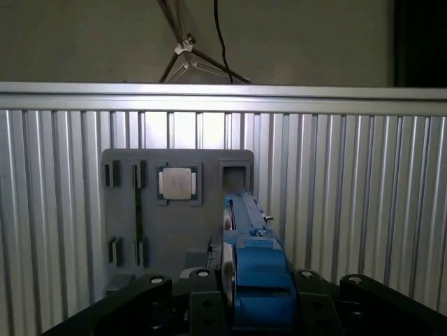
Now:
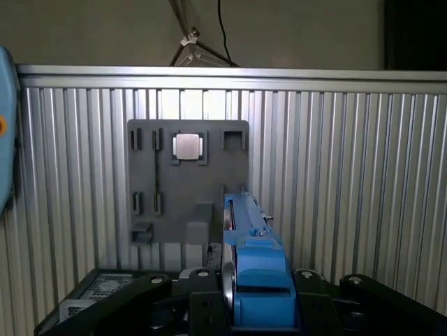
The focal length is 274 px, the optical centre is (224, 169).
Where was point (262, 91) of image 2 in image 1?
[270, 113]
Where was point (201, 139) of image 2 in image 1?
[194, 174]
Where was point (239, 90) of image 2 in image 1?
[242, 113]
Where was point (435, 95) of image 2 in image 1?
out of view
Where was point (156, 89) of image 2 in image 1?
[139, 112]
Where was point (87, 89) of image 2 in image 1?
[53, 111]
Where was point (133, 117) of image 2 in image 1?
[110, 146]
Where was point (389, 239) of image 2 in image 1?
[424, 293]
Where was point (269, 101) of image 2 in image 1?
[279, 126]
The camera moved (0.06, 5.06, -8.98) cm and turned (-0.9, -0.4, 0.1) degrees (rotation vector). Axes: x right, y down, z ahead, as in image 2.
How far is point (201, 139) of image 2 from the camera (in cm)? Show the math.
Same point in image 1: (194, 174)
Lens distortion: small
With the camera's turn undone = (194, 174) rotated by (0.9, 0.4, -0.1) degrees = (196, 170)
Shift in y = 170 − 139 = 31 px
Pixels from centre = 170 − 169 = 1 px
Depth = (focal length × move down − pixels from centre × move ahead) / shift = (274 × 5.06 − 1 × (-8.98)) / 31 = (1386.44 − (-8.98)) / 31 = 1395.42 / 31 = 45.0 cm
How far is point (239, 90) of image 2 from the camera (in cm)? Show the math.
Same point in image 1: (242, 113)
Lens distortion: small
With the camera's turn undone = (242, 113) rotated by (0.9, 0.4, -0.1) degrees = (244, 108)
Shift in y = 108 − 90 = 18 px
Pixels from centre = 108 − 169 = -61 px
Depth = (focal length × move down − pixels from centre × move ahead) / shift = (274 × 5.06 − (-61) × (-8.98)) / 18 = (1386.44 − 547.78) / 18 = 838.66 / 18 = 46.6 cm
